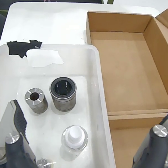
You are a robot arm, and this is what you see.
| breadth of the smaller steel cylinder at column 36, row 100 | 3.7 cm |
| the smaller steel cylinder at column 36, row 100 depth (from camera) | 26.4 cm |
